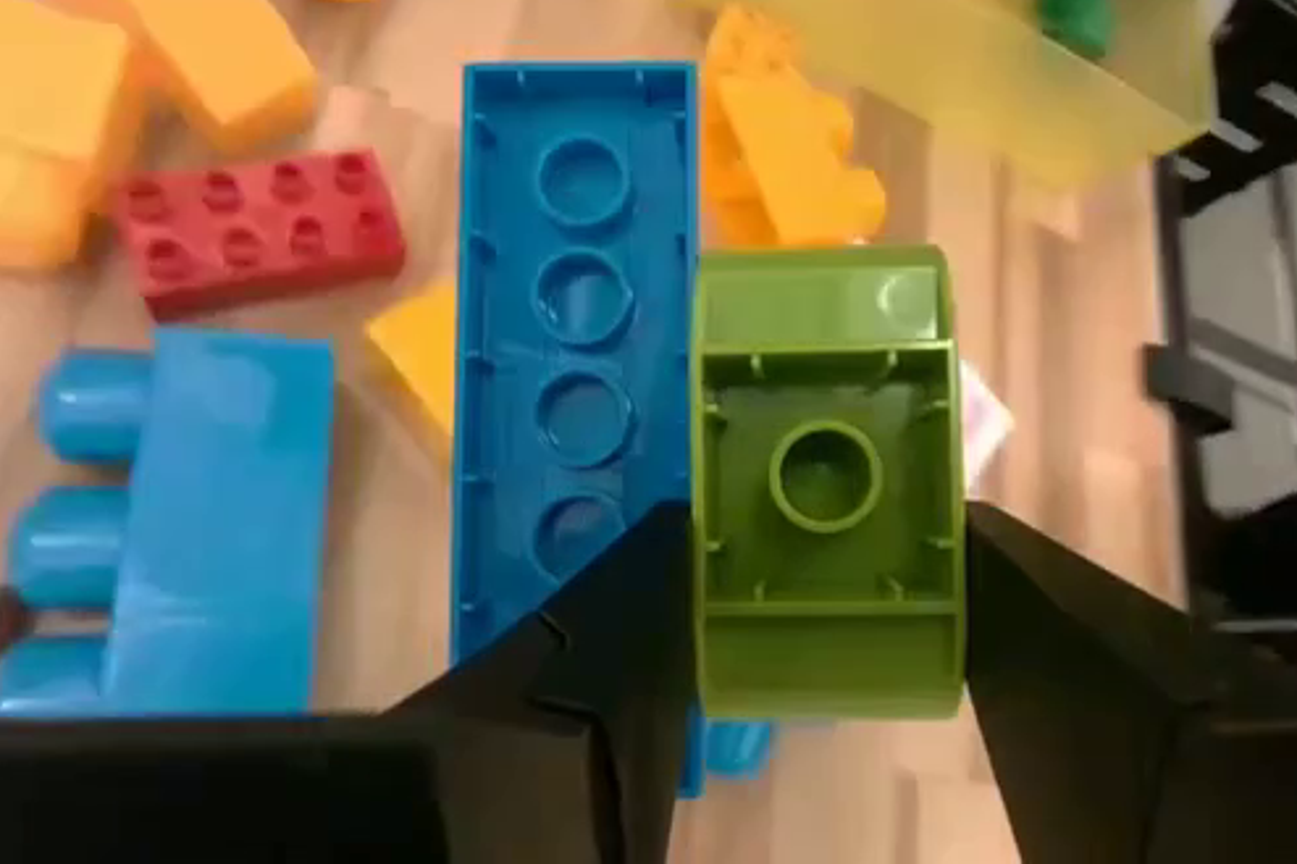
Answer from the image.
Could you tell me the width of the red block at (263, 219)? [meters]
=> 0.036 m
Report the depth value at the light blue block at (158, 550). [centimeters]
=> 18.0 cm
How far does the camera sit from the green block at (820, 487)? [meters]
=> 0.106 m
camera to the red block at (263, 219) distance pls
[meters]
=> 0.222 m
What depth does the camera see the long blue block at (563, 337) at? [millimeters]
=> 129 mm
